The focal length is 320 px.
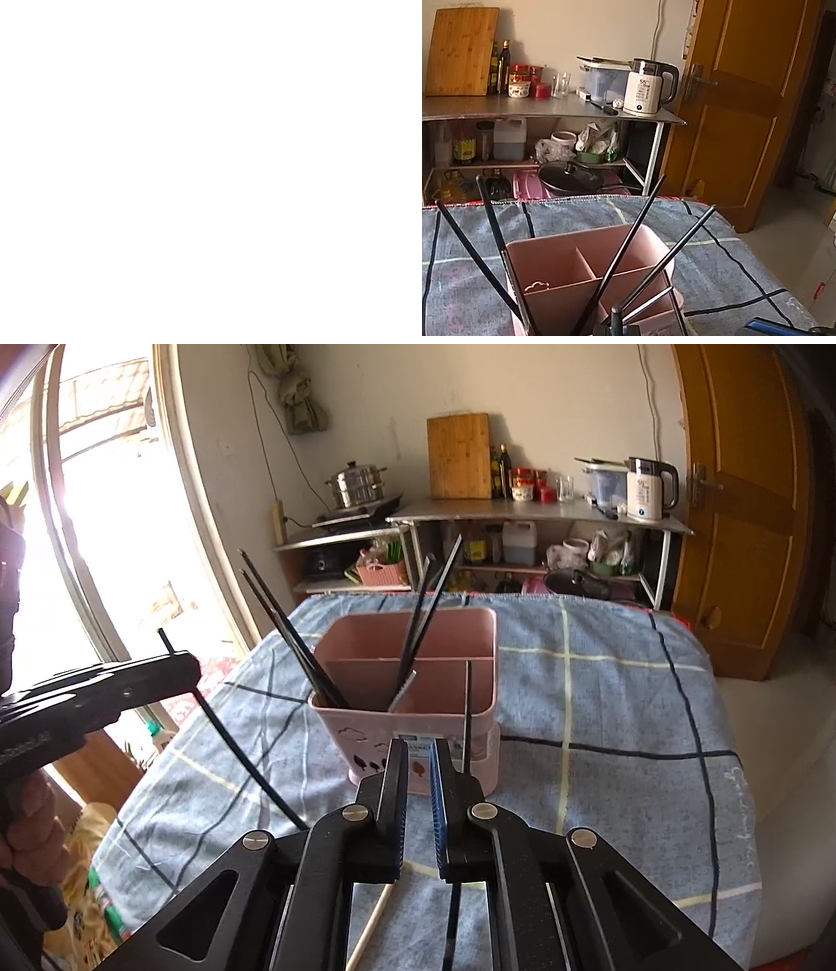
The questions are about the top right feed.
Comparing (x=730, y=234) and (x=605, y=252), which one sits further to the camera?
(x=730, y=234)

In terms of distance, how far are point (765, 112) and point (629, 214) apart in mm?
1385

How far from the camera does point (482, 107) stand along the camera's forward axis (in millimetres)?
1186

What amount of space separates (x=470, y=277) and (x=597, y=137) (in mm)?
1295

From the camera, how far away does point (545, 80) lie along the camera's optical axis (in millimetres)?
1549

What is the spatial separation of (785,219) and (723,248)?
7.314ft

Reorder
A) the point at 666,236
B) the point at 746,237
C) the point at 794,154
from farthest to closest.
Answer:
the point at 794,154 → the point at 746,237 → the point at 666,236

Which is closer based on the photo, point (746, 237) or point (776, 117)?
point (776, 117)

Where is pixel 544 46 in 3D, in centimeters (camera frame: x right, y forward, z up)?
(-40.3, 149.0, 62.5)

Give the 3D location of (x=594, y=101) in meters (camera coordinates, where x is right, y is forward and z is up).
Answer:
(-0.152, 1.467, 0.310)

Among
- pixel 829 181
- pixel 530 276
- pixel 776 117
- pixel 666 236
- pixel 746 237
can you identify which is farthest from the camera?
pixel 829 181

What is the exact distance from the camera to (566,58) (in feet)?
5.101

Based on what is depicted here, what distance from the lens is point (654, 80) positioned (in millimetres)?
1282

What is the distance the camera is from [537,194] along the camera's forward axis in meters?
1.389

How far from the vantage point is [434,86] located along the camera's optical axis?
129.7 cm

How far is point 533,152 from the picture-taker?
5.162 feet

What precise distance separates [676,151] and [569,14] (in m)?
0.883

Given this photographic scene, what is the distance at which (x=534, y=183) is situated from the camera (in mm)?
1446

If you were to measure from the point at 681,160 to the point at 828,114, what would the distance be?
2556 mm

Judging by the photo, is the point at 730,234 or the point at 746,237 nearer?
the point at 730,234

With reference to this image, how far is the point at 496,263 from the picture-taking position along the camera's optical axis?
41.6 cm

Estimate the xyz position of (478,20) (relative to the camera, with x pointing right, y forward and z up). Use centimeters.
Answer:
(-67.0, 127.9, 73.6)

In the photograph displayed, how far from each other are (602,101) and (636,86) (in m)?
0.230
